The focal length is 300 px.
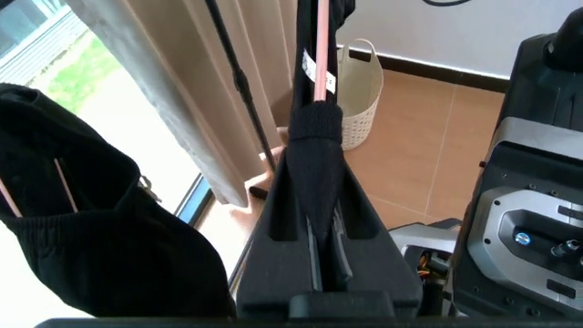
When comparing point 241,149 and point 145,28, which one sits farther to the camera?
point 241,149

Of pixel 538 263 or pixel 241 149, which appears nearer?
pixel 538 263

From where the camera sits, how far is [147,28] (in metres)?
0.648

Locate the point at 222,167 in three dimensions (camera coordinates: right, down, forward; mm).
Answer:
(-252, 9, 1142)

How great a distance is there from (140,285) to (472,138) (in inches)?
62.73

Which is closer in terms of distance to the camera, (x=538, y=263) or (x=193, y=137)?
(x=538, y=263)

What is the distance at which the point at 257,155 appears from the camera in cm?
135.0

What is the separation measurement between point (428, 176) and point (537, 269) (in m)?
1.117

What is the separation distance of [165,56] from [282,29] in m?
0.561

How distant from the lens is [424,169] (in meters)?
1.446

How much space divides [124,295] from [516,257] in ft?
1.586

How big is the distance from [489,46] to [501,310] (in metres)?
1.479

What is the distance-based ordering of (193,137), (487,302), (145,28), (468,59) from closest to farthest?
(487,302)
(145,28)
(193,137)
(468,59)

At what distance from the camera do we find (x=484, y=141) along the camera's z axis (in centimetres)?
145.6

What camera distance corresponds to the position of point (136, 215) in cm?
37.8

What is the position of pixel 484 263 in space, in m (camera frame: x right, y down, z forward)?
(0.258, 0.130, 0.388)

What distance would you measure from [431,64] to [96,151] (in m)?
1.709

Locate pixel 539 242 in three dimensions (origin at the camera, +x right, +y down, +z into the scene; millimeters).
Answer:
(339, 105, 397)

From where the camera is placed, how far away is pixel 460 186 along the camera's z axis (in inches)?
53.78

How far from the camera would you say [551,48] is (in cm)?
49.7

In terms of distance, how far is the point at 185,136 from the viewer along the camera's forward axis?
0.929 m

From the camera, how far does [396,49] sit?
1.694m

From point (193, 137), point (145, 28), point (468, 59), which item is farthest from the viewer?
point (468, 59)
